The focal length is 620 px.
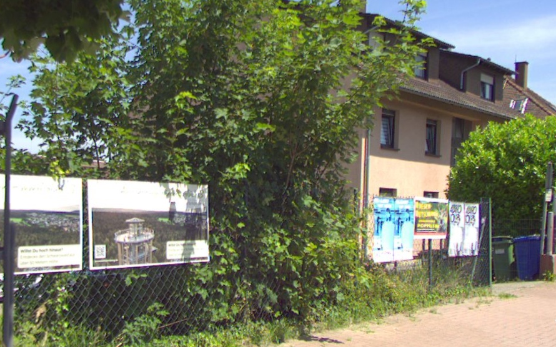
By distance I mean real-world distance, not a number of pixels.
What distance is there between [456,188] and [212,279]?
46.8 ft

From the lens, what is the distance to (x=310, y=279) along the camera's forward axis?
7644 millimetres

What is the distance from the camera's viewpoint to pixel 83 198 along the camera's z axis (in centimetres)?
471

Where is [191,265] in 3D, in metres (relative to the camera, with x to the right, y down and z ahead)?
(-0.80, 0.82, 5.67)

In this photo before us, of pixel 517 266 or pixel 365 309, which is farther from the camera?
pixel 517 266

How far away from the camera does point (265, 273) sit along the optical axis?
6701 millimetres

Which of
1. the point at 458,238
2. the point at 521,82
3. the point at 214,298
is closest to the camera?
the point at 214,298

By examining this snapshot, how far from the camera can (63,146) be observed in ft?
18.9

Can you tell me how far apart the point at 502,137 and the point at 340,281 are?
12420 millimetres

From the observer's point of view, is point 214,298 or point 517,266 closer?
point 214,298

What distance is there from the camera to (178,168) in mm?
5673

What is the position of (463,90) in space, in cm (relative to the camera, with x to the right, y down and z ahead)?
(758, -331, 2851)

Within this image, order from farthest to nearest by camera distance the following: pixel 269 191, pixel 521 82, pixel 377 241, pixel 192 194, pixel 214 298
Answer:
pixel 521 82 → pixel 377 241 → pixel 269 191 → pixel 214 298 → pixel 192 194

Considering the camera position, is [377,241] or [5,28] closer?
[5,28]

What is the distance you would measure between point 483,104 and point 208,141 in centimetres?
2291

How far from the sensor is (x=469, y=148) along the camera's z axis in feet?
64.1

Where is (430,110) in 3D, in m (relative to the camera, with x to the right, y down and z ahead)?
(5.62, -2.28, 25.49)

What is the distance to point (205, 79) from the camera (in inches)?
272

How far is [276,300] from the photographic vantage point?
6929 mm

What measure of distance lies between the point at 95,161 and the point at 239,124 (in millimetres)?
1564

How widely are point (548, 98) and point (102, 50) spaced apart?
45.3m

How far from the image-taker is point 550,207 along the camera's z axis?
15.7m

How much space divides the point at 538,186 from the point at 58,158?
14869 millimetres
